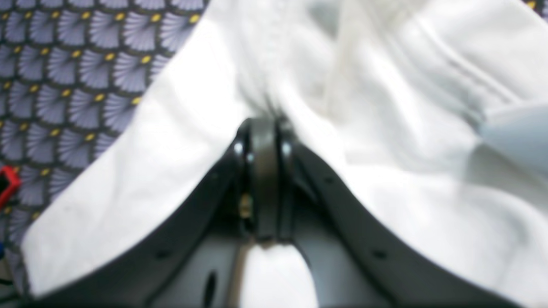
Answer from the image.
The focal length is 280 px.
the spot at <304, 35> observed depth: 0.143 m.
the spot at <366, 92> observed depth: 0.137 m.
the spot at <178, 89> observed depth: 0.155 m.
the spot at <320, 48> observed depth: 0.142 m.
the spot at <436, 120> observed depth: 0.128 m.
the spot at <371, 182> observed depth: 0.130 m.
